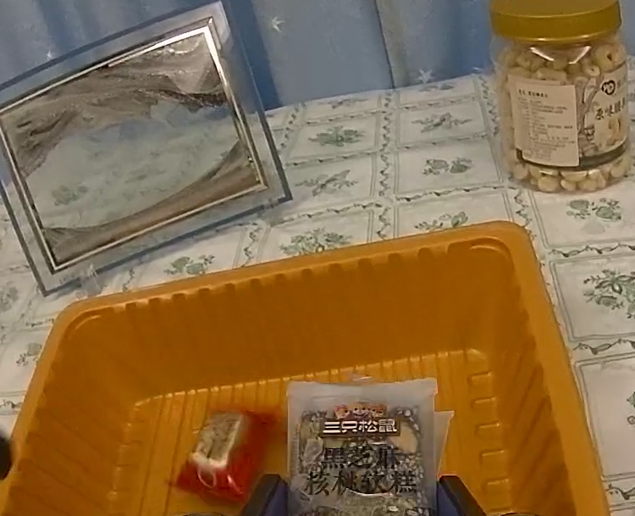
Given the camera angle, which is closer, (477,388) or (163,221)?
(477,388)

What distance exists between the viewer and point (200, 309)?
0.340 metres

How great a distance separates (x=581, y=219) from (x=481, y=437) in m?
0.188

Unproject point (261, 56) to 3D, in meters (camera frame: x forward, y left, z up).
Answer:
(0.665, 0.063, 0.220)

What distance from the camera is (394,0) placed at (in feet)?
2.031

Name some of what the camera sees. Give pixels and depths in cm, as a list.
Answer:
- orange tray (278, 293): 33.2 cm

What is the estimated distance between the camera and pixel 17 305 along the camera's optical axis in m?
0.502

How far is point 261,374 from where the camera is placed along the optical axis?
35.8 cm

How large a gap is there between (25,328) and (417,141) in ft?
1.202

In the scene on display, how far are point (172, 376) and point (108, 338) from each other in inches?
1.74

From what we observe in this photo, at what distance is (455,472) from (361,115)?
1.362ft

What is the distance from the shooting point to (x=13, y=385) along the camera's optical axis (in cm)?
41.5

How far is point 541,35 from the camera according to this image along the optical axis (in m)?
0.377

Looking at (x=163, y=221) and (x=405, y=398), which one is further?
(x=163, y=221)

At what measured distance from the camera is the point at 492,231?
309mm

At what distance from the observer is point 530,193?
44.2 cm

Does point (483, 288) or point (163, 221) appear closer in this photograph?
point (483, 288)

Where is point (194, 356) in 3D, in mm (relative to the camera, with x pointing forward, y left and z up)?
(356, 71, -55)
